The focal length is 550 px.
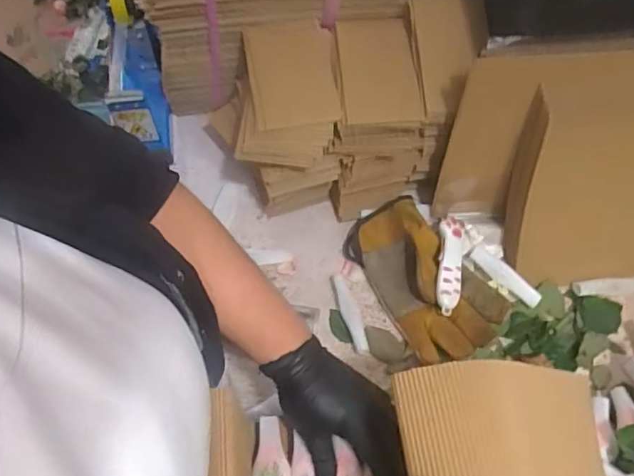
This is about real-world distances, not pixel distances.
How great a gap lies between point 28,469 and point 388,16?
586 mm

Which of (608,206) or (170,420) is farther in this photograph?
(608,206)

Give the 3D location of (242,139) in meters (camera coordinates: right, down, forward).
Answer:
(-0.076, -0.101, 0.562)

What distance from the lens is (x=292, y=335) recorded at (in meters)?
0.437

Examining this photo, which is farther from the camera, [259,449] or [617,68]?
[617,68]

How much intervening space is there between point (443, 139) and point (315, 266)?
0.201 metres

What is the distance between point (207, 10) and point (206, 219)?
0.893ft

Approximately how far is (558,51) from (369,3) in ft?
0.726

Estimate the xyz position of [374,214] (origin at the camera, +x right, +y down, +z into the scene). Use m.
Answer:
(0.067, -0.028, 0.646)

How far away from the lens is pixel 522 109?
0.550 meters

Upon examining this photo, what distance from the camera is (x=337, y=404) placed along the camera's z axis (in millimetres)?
442

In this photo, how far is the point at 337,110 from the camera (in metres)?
0.562

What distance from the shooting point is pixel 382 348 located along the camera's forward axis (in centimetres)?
60.2

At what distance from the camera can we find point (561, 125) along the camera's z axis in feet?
1.838

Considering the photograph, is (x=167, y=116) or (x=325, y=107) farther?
(x=167, y=116)

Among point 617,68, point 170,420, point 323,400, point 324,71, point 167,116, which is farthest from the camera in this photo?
point 167,116

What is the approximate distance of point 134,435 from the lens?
0.784 feet

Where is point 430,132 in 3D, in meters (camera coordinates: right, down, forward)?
(0.124, -0.114, 0.602)

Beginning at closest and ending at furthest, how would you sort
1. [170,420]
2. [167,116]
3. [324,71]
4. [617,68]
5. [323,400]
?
[170,420] < [323,400] < [617,68] < [324,71] < [167,116]

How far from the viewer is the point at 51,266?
23.8 centimetres

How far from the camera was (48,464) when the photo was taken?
0.211 meters

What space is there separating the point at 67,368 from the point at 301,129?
378 millimetres

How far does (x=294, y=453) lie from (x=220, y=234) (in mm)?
197
